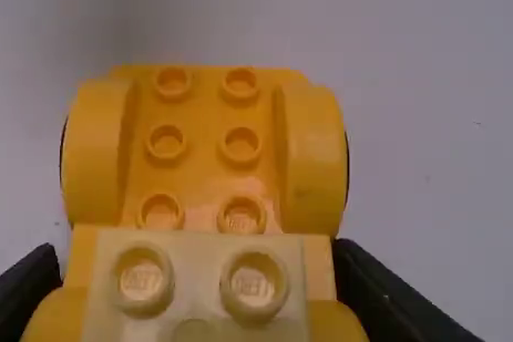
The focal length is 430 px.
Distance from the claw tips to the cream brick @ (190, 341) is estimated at three centimetres.
